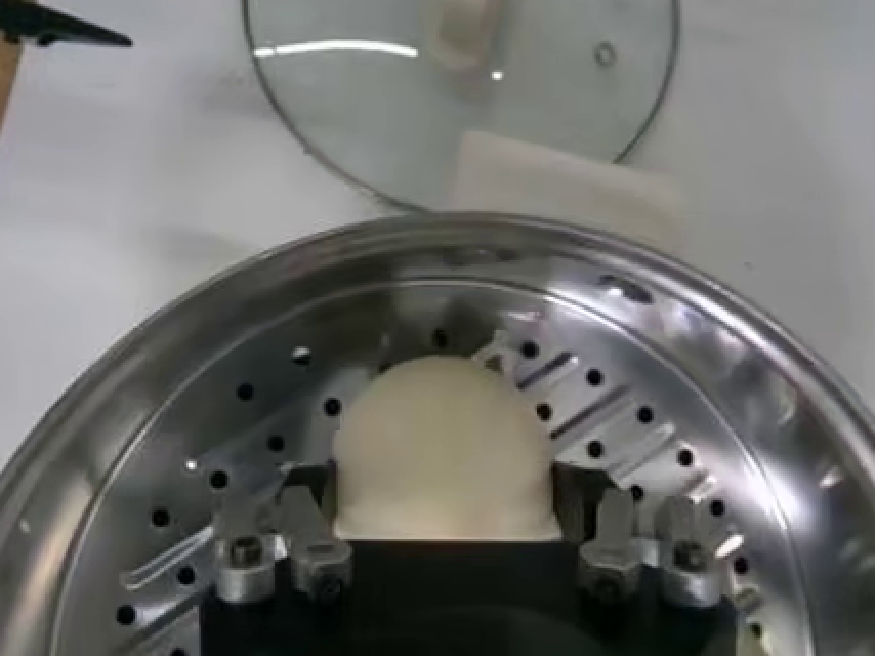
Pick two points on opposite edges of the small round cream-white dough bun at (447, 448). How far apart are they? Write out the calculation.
True span ≈ 7.5 cm
Edges: (332, 448), (550, 448)
Span in the image = 550 − 332 = 218 px
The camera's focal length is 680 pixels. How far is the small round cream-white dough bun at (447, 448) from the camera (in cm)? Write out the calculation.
Depth = focal length × true span ÷ span in the image = 680 × 7.5 ÷ 218 = 23.4 cm
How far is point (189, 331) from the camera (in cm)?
21.4
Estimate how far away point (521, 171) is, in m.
0.230
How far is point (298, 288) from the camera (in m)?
0.226
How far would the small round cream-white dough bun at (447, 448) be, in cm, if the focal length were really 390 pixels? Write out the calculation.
Depth = focal length × true span ÷ span in the image = 390 × 7.5 ÷ 218 = 13.4 cm
